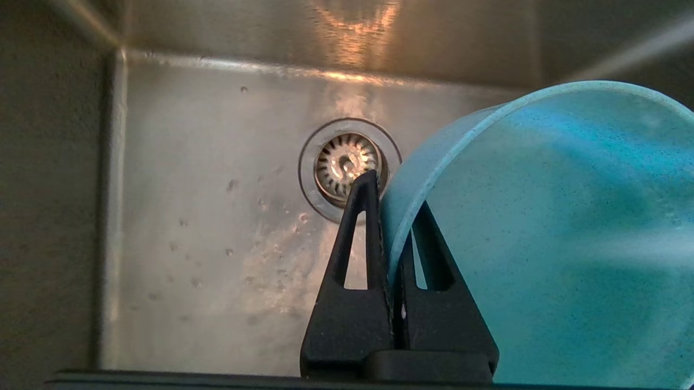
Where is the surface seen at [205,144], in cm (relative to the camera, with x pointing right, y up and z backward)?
(-14.0, 5.8, -34.8)

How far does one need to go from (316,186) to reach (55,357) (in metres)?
0.25

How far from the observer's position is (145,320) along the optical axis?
0.33 metres

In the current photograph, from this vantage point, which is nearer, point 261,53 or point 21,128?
point 21,128

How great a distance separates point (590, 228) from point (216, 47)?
0.32m

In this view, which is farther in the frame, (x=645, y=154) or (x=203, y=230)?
(x=203, y=230)

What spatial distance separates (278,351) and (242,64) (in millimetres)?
295

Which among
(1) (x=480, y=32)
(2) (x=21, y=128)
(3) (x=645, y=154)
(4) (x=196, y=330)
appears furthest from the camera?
(4) (x=196, y=330)

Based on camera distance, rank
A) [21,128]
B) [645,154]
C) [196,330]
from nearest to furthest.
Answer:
[645,154] → [21,128] → [196,330]

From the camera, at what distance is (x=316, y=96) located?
36.8cm

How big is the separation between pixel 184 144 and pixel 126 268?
129 millimetres

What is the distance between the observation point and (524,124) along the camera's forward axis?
0.13 metres

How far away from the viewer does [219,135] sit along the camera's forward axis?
0.35m

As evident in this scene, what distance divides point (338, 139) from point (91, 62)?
225 mm

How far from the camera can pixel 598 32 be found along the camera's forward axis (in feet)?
0.85

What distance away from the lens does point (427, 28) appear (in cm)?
26.2

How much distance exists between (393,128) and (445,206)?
25.3 centimetres

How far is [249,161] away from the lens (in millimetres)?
359

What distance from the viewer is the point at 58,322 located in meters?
0.25

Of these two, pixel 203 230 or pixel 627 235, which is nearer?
pixel 627 235

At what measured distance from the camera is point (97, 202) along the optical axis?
29.1cm

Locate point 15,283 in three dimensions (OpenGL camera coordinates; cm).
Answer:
(-19.6, -4.8, -20.7)

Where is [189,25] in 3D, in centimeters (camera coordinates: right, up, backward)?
(-12.0, 13.8, -26.6)
